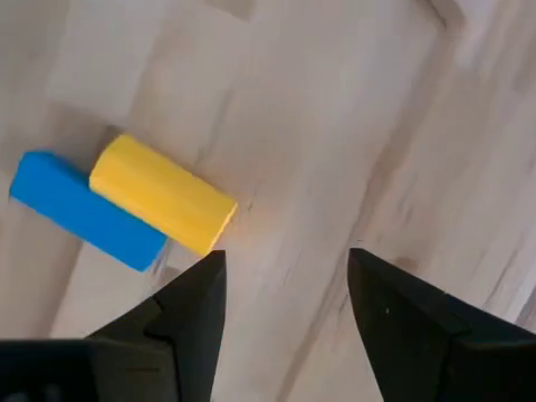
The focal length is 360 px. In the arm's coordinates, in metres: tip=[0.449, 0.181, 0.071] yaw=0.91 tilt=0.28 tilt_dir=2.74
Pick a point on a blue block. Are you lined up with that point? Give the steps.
Blue block: pixel (50, 185)
Spot straight below the gripper: (289, 226)
Offset right in the picture ≈ -0.111 m
Offset up in the picture ≈ 0.020 m
Picture right, in the arm's axes = (cos(yaw), sin(yaw)) = (cos(0.91), sin(0.91)) = (0.614, 0.790)
Picture up, in the arm's axes = (-sin(yaw), cos(yaw)) = (-0.790, 0.614)
Move = offset right · picture right + offset up · picture up = -0.111 · (0.614, 0.790) + 0.020 · (-0.790, 0.614) = (-0.084, -0.075) m
Target = tip + move = (0.449, 0.181) + (-0.084, -0.075) = (0.365, 0.106) m
Distance to move = √((-0.084)² + (-0.075)²) = 0.113 m
Lined up (within 0.02 m)? 0.113 ≥ 0.02, so no
